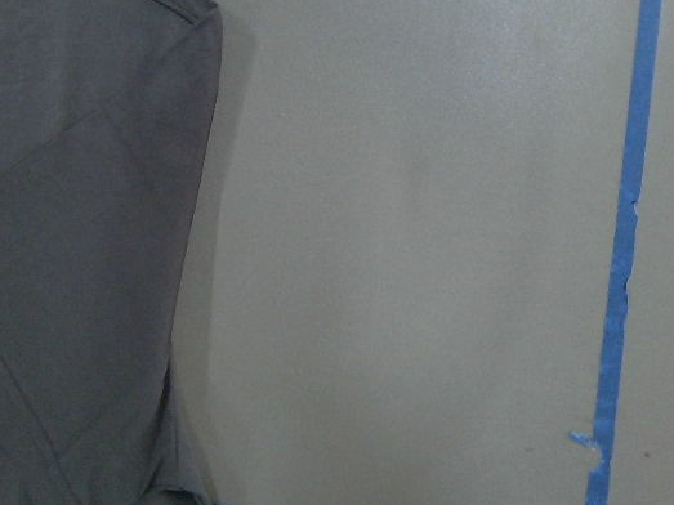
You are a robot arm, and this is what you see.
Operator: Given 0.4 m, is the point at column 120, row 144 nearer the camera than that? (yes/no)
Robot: yes
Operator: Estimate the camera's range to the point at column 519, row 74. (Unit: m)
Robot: 0.293
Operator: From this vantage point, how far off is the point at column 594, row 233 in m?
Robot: 0.290
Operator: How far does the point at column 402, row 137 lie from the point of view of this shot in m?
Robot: 0.296
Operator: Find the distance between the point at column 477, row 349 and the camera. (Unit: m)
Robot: 0.294
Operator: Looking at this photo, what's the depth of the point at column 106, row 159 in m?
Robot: 0.304
